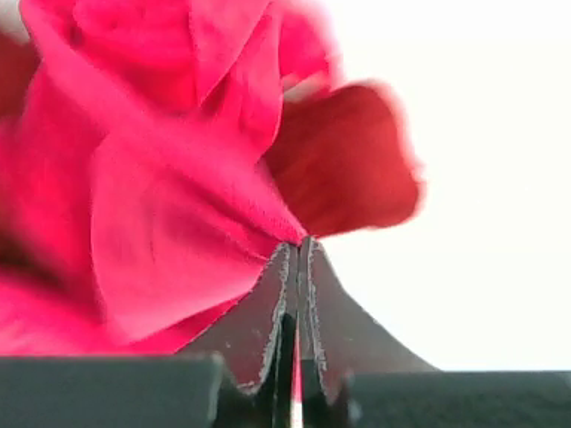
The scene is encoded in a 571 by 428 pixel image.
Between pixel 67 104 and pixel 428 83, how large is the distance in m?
0.303

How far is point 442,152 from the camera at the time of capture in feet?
1.906

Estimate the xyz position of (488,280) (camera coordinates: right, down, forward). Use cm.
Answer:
(21.4, 6.9, 61.0)

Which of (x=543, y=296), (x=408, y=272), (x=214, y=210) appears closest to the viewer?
(x=214, y=210)

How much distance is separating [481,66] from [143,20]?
0.274 meters

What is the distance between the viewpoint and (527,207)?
65.8 centimetres

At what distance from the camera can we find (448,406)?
3.3cm

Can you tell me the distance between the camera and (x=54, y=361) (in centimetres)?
3.6

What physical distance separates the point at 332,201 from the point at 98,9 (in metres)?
0.190

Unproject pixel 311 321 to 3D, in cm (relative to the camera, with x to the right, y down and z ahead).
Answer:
(0.4, 1.7, 9.5)

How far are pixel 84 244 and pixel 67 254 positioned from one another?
11 millimetres

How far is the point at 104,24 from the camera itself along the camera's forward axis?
1.080 ft

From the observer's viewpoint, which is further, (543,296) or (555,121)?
(543,296)

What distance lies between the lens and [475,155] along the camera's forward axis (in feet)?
1.899

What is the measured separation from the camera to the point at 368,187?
16.03 inches

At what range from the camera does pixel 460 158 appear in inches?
23.13

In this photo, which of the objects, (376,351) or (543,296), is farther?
(543,296)

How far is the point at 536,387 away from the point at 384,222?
370 mm

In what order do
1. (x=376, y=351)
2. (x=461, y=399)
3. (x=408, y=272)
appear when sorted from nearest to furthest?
(x=461, y=399) → (x=376, y=351) → (x=408, y=272)

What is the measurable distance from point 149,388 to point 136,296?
246 mm

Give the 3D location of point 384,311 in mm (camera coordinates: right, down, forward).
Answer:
(90, 88, 532)

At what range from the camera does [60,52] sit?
0.315 metres

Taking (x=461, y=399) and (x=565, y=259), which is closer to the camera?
(x=461, y=399)
